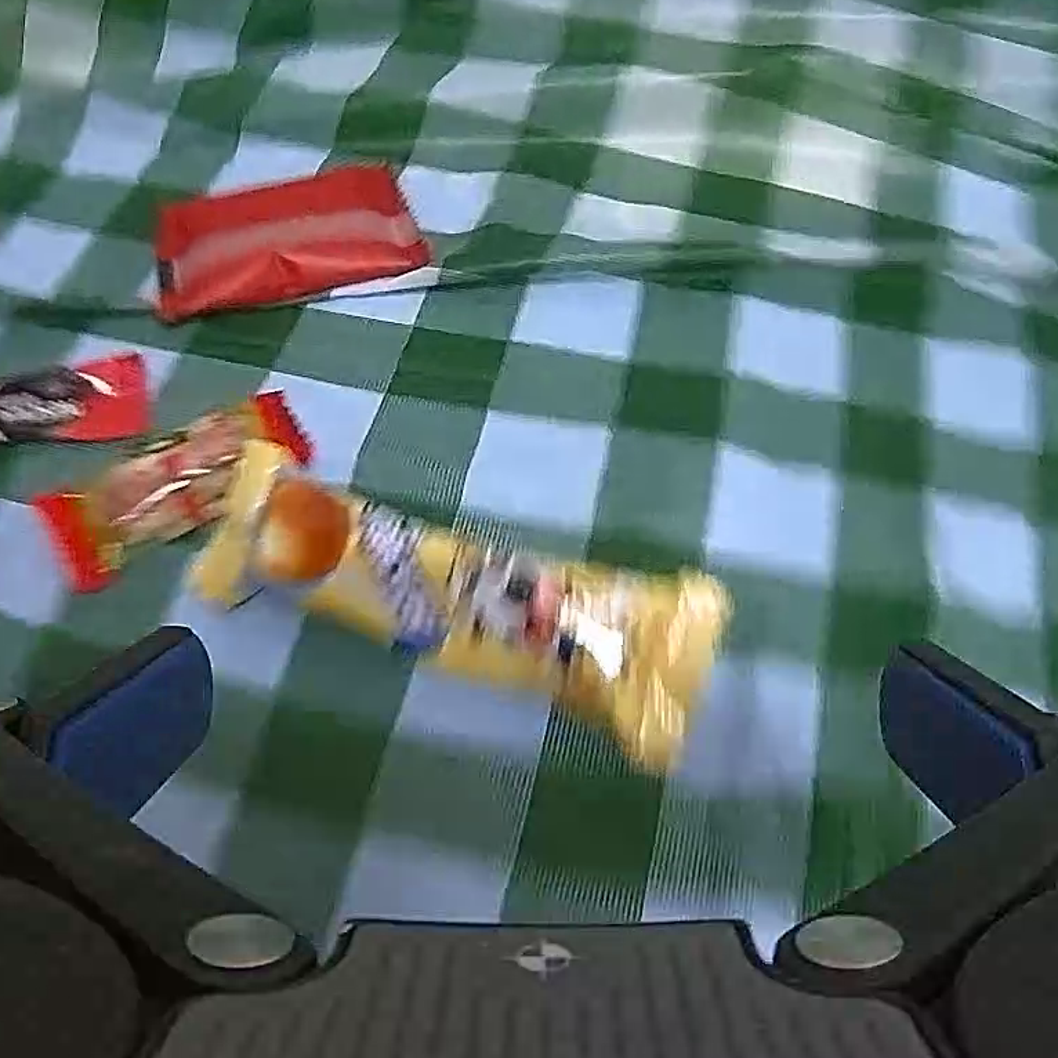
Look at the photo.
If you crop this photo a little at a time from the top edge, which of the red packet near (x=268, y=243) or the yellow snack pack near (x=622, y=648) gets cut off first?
the red packet
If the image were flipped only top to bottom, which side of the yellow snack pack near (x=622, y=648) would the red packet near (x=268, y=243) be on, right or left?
left
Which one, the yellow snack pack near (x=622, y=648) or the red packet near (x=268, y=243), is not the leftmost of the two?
the yellow snack pack
